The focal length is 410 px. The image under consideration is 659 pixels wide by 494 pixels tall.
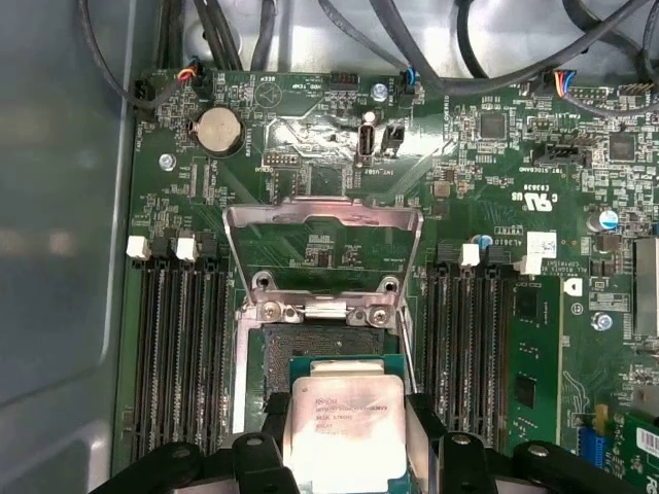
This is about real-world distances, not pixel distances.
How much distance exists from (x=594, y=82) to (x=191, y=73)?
0.614ft

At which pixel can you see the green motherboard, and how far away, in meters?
(494, 184), 0.181 meters

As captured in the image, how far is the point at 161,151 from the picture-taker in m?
0.185

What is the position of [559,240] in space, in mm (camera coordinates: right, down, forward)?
(103, -5, 179)

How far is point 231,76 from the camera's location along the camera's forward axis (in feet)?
0.612

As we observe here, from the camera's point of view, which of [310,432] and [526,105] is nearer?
[310,432]

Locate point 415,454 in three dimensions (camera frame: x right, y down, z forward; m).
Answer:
(0.029, 0.066, 0.132)

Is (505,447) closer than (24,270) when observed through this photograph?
No

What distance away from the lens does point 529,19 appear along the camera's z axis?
200 mm

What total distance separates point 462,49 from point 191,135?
0.132 metres

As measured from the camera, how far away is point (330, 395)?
156mm

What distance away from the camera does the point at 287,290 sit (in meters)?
0.178

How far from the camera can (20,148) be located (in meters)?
0.122

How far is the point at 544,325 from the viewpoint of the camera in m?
0.150

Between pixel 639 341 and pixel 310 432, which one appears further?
pixel 639 341

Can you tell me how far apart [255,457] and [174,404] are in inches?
3.56

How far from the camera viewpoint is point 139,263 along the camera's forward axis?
0.171 meters

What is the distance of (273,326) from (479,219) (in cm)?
10.1

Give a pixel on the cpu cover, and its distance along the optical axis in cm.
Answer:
(322, 212), 18.2 cm
